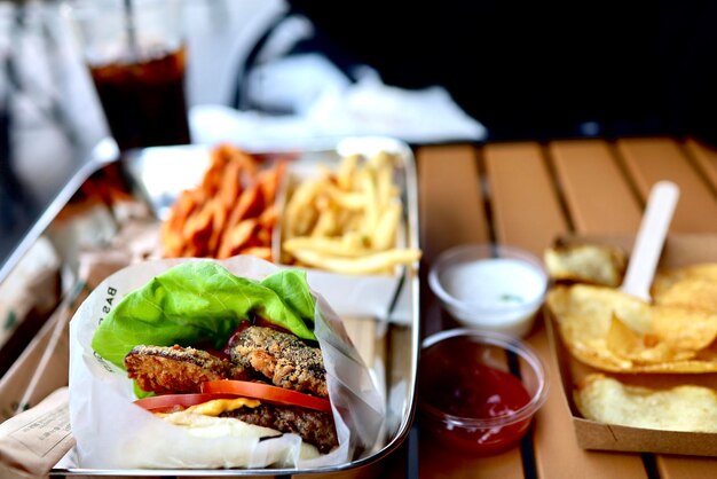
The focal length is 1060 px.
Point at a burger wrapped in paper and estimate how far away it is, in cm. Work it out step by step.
Location: (217, 371)
Endpoints: (70, 358), (379, 392)
Size in the image = √((379 - 70)² + (392 - 358)²) = 311 px
True size ≈ 15.1 cm
Distance from the camera = focal length · true size / size in the image = 1060 · 15.1 / 311 = 51.5 cm
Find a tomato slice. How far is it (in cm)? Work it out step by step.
Location: (266, 393)
Endpoints: (202, 383), (330, 405)
Size in the image = √((330 - 202)² + (405 - 383)²) = 130 px
True size ≈ 6.2 cm
Distance from the camera = focal length · true size / size in the image = 1060 · 6.2 / 130 = 50.6 cm
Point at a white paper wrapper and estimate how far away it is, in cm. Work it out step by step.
Location: (180, 446)
Endpoints: (70, 389), (384, 405)
Size in the image = √((384 - 70)² + (405 - 389)²) = 314 px
True size ≈ 15.1 cm
Distance from the camera = focal length · true size / size in the image = 1060 · 15.1 / 314 = 51.0 cm
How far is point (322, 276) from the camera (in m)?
0.643
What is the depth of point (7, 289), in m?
0.657
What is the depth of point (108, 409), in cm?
49.5
